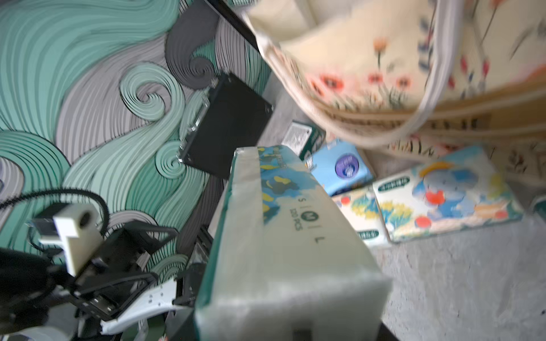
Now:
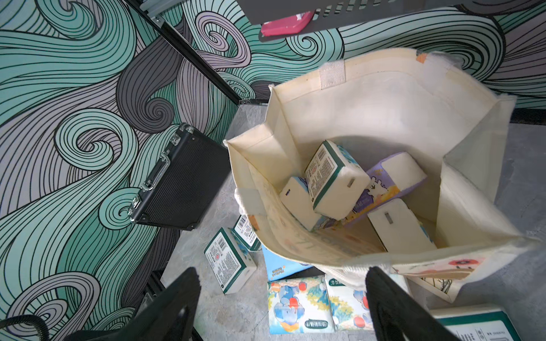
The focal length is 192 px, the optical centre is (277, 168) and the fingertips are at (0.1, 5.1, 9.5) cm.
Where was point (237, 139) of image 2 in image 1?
[258, 11]
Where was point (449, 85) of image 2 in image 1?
out of view
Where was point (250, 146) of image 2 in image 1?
[273, 17]
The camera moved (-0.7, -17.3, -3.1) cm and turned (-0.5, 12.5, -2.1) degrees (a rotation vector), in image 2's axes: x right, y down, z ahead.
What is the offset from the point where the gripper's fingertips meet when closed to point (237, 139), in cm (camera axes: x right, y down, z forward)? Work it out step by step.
Match in image 1: (258, 11)
Lens distortion: small
Corrected for the turn = (258, 11) rotated by (0.5, -12.5, 2.1) degrees = (220, 0)
Shift in y = 0 - 139 = -139 px
Pixels from centre = 0 - 168 = -168 px
Depth = (focal length * move down - pixels from centre * move ahead) / shift = (192 * (-17.3) - (-168) * (-3.1)) / (-139) = (-3321.6 - 520.8) / (-139) = -3842.4 / (-139) = 27.6 cm
Right of the camera: about -5.9 cm
Down from the camera: about -4.0 cm
Offset = (right, down, depth) - fingertips = (-5.9, -4.0, 27.6) - (0.1, 5.1, 9.5) = (-6.0, -9.1, 18.1) cm
Would closing now pinch that exact spot? no
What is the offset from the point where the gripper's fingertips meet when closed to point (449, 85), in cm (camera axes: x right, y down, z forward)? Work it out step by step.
Match in image 1: out of view, so can't triangulate
Depth: about 21.0 cm
Right of the camera: about 18.8 cm
Down from the camera: about -8.5 cm
Offset = (right, down, depth) - fingertips = (18.8, -8.5, 21.0) - (0.1, 5.1, 9.5) = (18.7, -13.6, 11.5) cm
Would closing now pinch that exact spot? no
